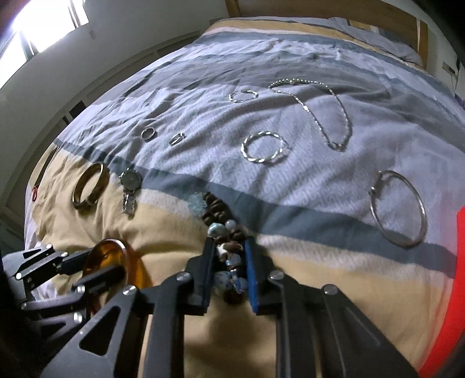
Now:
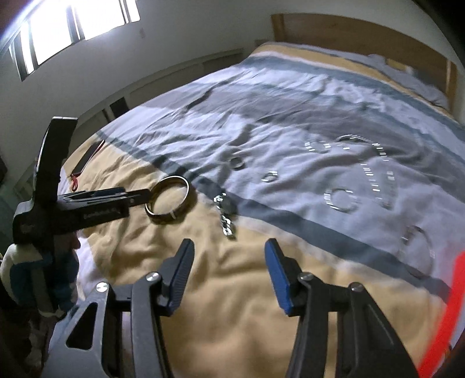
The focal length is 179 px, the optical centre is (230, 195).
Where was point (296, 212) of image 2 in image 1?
[195, 174]
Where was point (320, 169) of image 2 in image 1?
[237, 118]
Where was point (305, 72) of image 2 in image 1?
[256, 39]
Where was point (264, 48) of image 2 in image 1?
[216, 26]
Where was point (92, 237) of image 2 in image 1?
[44, 239]
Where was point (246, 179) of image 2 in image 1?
[154, 148]
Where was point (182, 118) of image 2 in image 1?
[118, 106]
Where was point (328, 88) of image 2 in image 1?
[276, 47]
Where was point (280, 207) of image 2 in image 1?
[181, 171]
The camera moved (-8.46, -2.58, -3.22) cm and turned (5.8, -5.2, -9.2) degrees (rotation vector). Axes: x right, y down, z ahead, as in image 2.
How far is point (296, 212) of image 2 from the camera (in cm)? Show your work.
Same point in image 1: (195, 174)
Lens distortion: small
Without the rotation = (195, 174) rotated by (-5.8, 5.2, 9.2) degrees = (214, 188)
Disparity in x = 214 - 296 = -82 px
Pixels from centre = 214 - 230 = -16 px
Depth = (focal length · move right - pixels from centre · move ahead) / disparity = (179 · (-8.46) - (-16) · (-3.22)) / (-82) = (-1514.34 - 51.52) / (-82) = -1565.86 / (-82) = 19.1 cm
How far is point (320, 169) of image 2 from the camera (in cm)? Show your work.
Same point in image 1: (237, 118)
Lens distortion: too large to triangulate
Depth ≈ 21.7 cm
